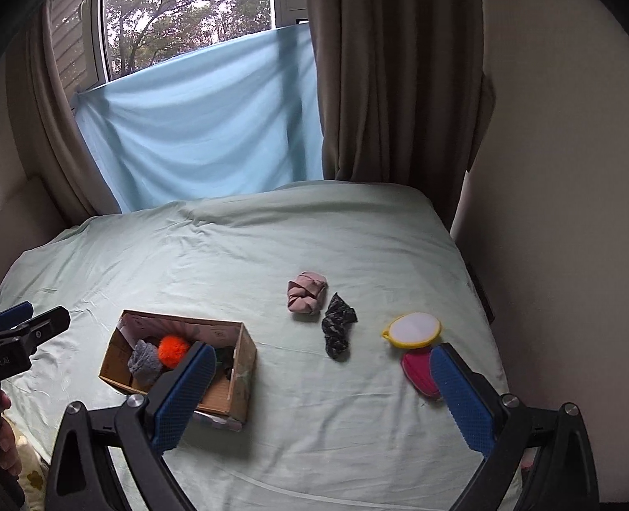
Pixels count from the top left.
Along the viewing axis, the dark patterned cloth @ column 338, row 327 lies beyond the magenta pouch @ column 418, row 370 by 0.080 meters.
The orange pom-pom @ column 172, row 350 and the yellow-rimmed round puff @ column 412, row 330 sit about 0.457 meters from each other.
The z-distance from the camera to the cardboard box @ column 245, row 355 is 0.408 meters.
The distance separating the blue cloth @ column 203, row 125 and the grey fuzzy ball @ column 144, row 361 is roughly 0.920 meters.
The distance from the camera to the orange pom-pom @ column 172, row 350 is 0.418 meters.
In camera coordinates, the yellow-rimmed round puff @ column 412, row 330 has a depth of 0.432 meters.
